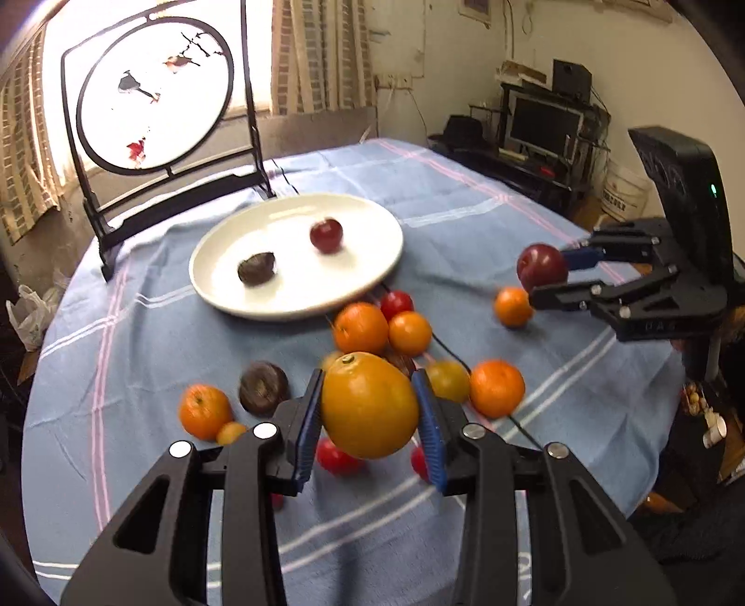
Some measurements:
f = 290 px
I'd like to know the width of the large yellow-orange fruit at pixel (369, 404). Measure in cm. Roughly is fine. Maybe 3cm.
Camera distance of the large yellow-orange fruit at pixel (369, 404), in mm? Close to 91mm.
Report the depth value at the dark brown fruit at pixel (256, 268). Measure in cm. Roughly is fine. Around 28cm.
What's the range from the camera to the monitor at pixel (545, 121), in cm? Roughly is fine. It's roughly 102cm from the lens.
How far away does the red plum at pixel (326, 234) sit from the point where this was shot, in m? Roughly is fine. That's 0.32m.
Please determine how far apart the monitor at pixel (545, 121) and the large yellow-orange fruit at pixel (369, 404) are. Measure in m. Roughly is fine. It comes to 1.62m.
